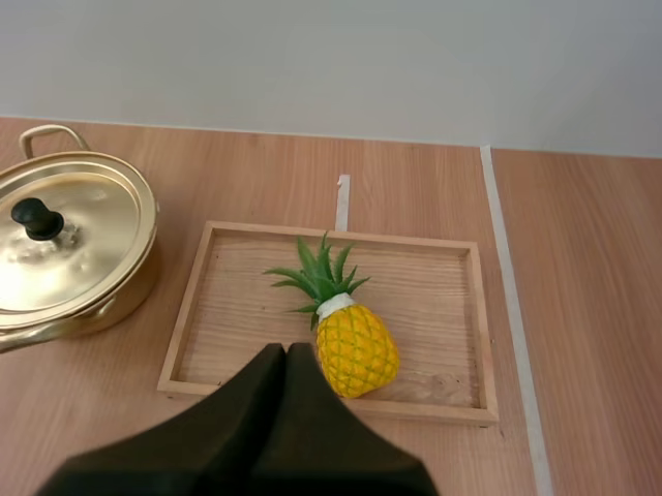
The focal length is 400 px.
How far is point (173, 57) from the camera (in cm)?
41.0
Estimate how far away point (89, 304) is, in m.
0.289
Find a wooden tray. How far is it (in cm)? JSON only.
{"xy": [424, 288], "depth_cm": 37.5}
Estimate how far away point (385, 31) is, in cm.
37.0
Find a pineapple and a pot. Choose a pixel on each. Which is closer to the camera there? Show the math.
Pineapple: at (357, 351), depth ≈ 28.5 cm
Pot: at (79, 252), depth ≈ 31.3 cm
Depths: 28.5 < 31.3
Closer to the camera: pineapple
